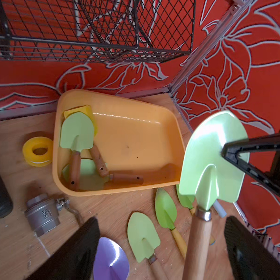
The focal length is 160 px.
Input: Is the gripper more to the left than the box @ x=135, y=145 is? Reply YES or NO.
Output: NO.
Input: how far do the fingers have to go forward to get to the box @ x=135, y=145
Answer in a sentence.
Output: Along the tool axis, the box @ x=135, y=145 sits beyond the tool tip by 0.369 m.
